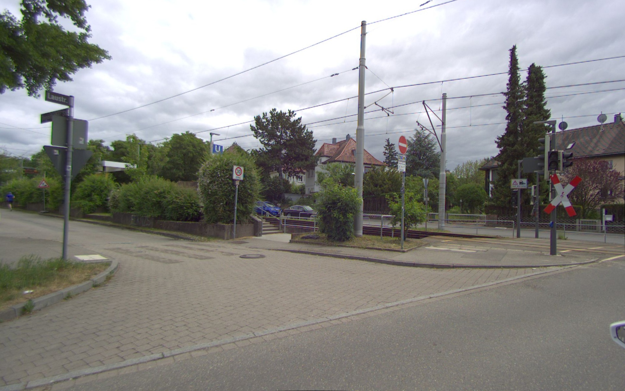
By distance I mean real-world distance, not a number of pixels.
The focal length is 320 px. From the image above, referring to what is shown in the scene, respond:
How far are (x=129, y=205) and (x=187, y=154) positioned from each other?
5553 cm

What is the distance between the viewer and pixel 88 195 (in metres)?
23.9

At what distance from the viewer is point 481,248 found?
10506mm

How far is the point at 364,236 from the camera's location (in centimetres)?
1259

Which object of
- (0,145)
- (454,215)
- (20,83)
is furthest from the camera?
(0,145)

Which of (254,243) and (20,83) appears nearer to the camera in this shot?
(20,83)

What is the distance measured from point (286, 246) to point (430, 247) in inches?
193

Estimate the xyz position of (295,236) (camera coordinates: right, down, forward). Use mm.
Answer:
(-809, 1552, 13353)

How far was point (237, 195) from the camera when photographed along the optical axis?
48.9 ft

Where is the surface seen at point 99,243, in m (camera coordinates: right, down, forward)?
(-7.39, 1.50, 10.97)

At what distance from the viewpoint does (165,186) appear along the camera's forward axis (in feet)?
59.2

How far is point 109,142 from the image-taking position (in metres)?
76.1

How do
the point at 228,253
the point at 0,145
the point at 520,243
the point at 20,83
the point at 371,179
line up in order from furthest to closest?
1. the point at 0,145
2. the point at 371,179
3. the point at 520,243
4. the point at 228,253
5. the point at 20,83

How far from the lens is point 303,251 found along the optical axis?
34.2 feet

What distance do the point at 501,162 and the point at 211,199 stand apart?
2642 centimetres

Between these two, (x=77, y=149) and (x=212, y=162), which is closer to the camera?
(x=77, y=149)

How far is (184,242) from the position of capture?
40.6ft

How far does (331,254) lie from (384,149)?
50528 mm

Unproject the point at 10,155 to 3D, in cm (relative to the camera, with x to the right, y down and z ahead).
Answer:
(-4210, -556, 4439)

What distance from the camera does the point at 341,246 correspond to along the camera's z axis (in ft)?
35.9

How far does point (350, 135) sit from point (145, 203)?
36.6 m

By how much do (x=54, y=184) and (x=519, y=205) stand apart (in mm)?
40438
